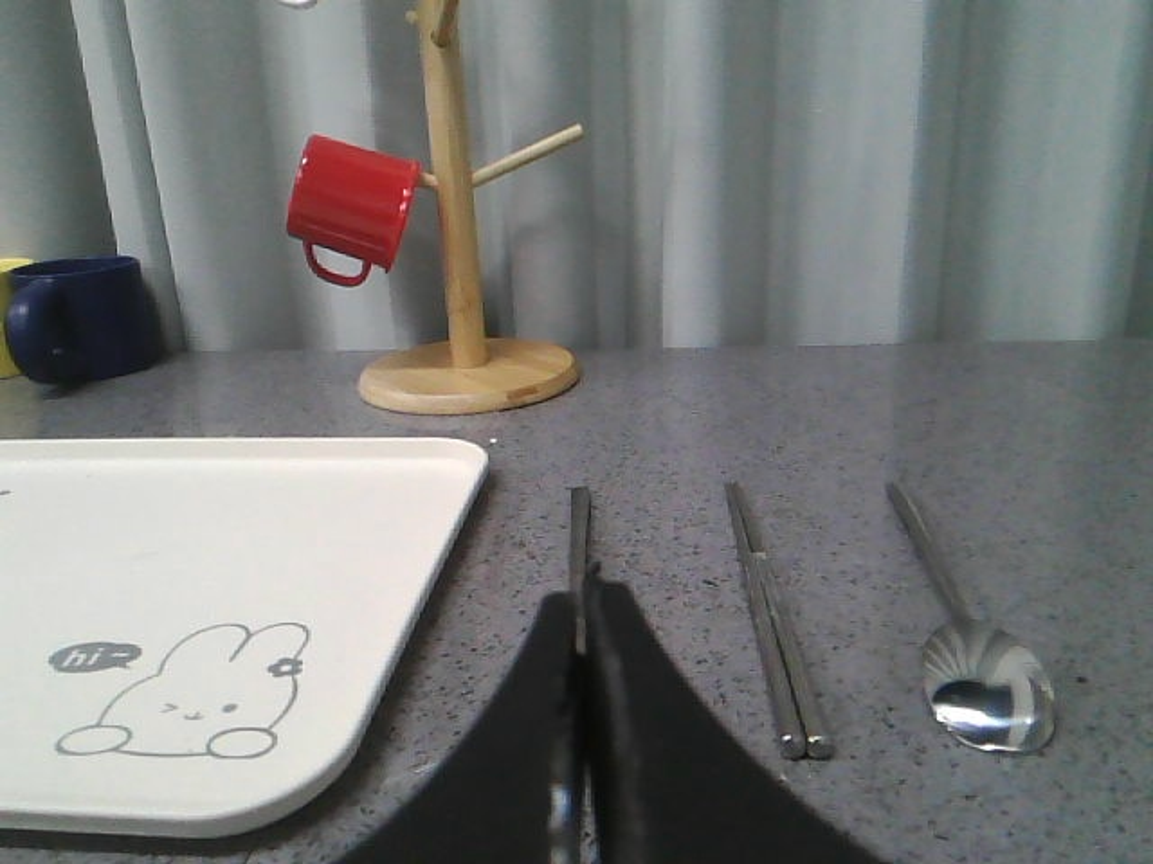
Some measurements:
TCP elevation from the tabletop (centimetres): 11.1
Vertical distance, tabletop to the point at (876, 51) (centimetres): 20.0
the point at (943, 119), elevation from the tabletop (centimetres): 15.5
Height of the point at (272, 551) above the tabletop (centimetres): 0.0
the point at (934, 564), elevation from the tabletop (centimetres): 0.0
